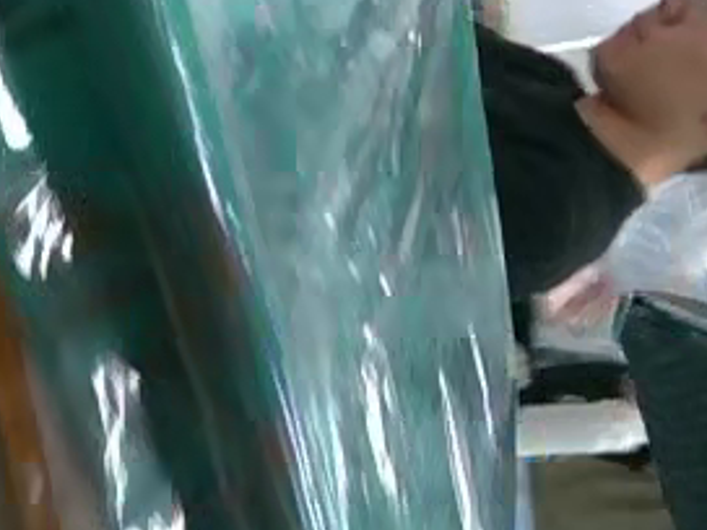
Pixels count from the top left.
* **the surface at 599,115 depth:** 100.3cm
* **range to the surface at 661,37:** 99.7cm
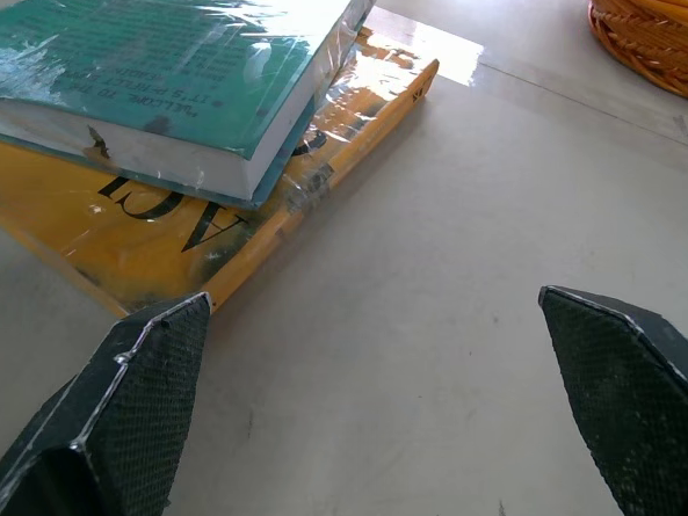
* **the surface at 70,282 depth:** 17.2cm
* **range to the surface at 260,19:** 20.7cm
